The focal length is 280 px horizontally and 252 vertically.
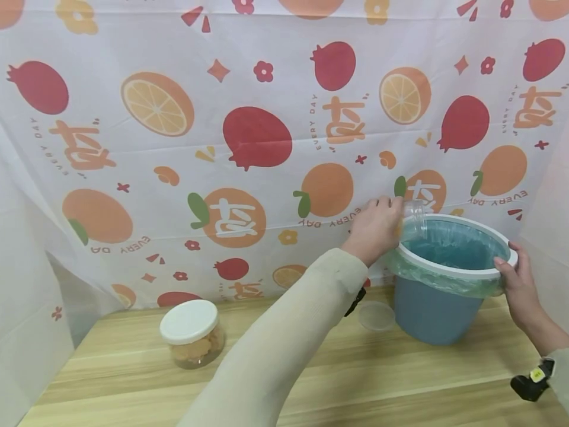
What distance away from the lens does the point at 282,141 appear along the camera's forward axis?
0.504 m

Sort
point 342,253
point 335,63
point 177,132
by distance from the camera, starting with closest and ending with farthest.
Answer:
point 342,253 < point 335,63 < point 177,132

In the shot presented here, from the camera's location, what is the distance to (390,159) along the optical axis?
0.537 m

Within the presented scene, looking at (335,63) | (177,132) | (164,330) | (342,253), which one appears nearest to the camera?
(342,253)

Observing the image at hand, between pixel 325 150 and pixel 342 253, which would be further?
pixel 325 150

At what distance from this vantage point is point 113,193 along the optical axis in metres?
0.545

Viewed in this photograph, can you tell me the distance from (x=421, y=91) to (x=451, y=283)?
0.379 metres

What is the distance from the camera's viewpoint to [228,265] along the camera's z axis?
2.145ft

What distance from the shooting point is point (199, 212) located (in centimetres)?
56.8

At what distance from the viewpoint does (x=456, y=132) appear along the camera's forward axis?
0.533 meters

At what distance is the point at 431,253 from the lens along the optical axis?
24.28 inches

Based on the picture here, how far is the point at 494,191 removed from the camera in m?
0.615

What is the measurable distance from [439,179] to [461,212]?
5.36 inches

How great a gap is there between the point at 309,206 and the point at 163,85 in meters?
0.327

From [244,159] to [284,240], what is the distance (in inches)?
8.33

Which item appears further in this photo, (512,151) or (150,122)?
(512,151)

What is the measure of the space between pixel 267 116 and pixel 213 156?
0.122 m

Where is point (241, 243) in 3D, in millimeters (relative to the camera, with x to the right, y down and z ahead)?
(-89, 71, 617)

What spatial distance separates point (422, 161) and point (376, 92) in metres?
0.190

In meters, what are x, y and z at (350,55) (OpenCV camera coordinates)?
(0.107, -0.285, 0.443)

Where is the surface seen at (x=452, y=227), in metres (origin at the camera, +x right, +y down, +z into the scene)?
(0.388, 0.035, 0.598)

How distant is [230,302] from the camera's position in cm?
73.1

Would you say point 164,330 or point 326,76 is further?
point 164,330
